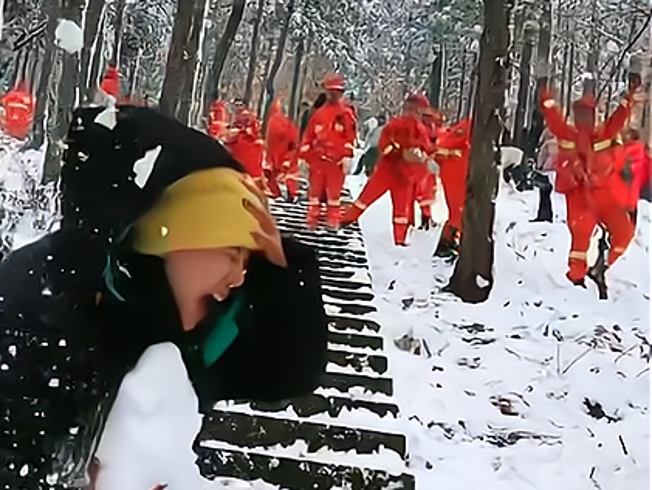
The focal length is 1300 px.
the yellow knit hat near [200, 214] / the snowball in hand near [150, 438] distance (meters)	0.39
